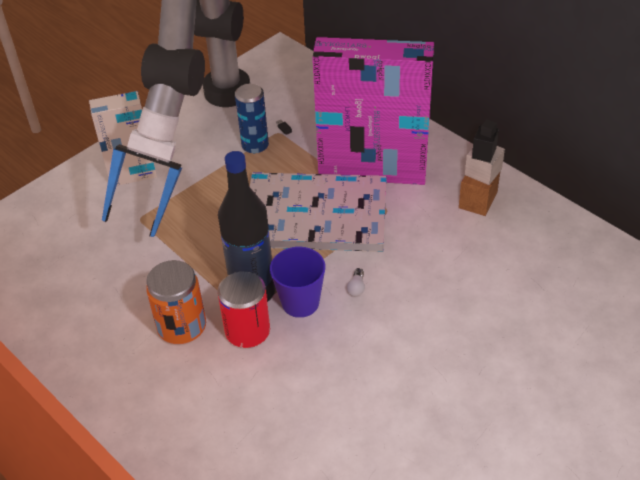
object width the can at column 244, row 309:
0.07 meters
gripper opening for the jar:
0.08 meters
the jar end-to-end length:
0.14 meters
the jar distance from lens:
1.48 meters
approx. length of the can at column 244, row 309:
0.12 meters
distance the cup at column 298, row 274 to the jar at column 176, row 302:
0.22 meters
